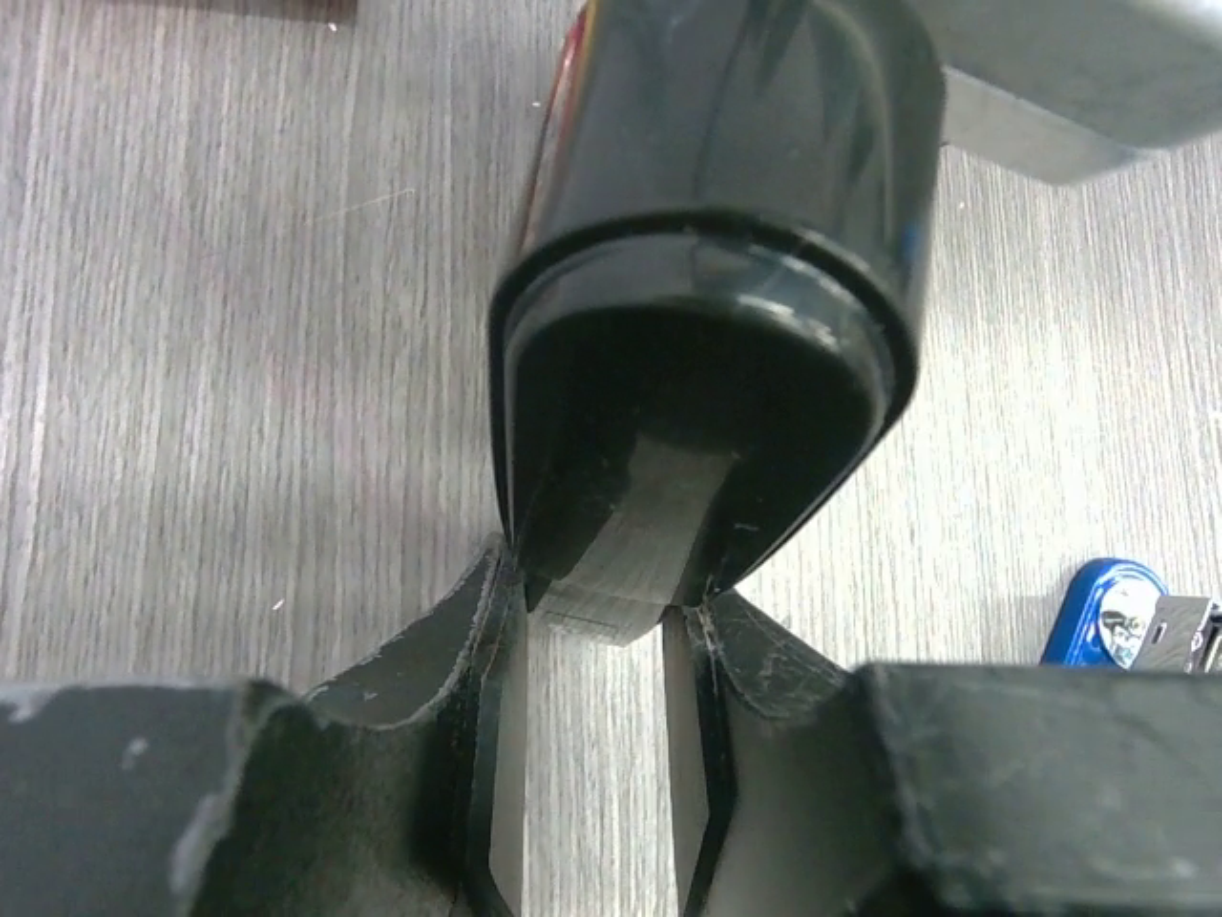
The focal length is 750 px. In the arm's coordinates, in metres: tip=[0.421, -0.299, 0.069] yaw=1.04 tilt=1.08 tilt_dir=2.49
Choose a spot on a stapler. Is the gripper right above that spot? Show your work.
Stapler: pixel (707, 230)
Spot straight below the gripper: (595, 554)
Gap right in the picture ≈ -0.014 m (as if seen from straight overhead; perspective puts the point's pixel right of the landing spot)
Gap up in the picture ≈ 0.017 m
Picture right, in the arm's axes = (cos(yaw), sin(yaw)) = (cos(1.04), sin(1.04)) = (0.506, 0.862)
Picture up, in the arm's axes = (-sin(yaw), cos(yaw)) = (-0.862, 0.506)
Move = gap right × picture right + gap up × picture up = -0.014 × (0.506, 0.862) + 0.017 × (-0.862, 0.506) = (-0.022, -0.003) m
Goal = tip + move = (0.421, -0.299) + (-0.022, -0.003) = (0.399, -0.302) m
Length of the move = √((-0.022)² + (-0.003)²) = 0.022 m
Lined up (within 0.02 m)? 0.022 ≥ 0.02, so no
